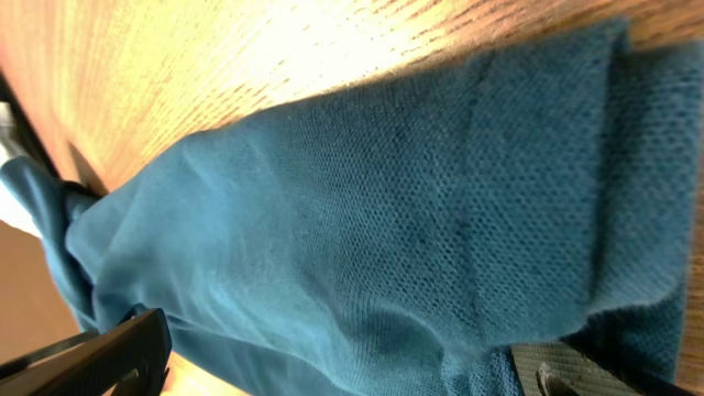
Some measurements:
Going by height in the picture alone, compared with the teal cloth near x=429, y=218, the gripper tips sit lower.
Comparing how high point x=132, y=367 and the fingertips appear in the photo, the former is lower.
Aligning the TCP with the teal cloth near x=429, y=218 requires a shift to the right.
